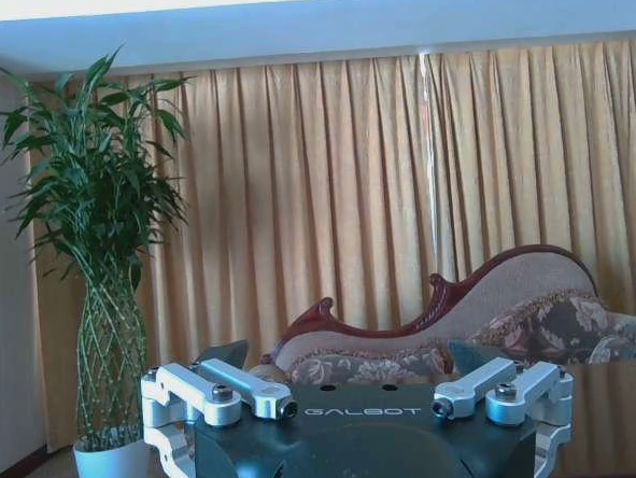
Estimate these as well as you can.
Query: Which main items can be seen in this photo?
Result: Potted plant, curtains, sofa and robotic gripper.
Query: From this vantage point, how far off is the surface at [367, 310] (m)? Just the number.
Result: 2.66
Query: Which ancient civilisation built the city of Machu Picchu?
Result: Machu Picchu was built by the Inca civilisation.
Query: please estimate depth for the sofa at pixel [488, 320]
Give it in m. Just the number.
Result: 2.00
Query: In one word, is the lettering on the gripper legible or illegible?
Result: Legible
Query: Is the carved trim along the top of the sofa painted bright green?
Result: No, it is reddish-brown.
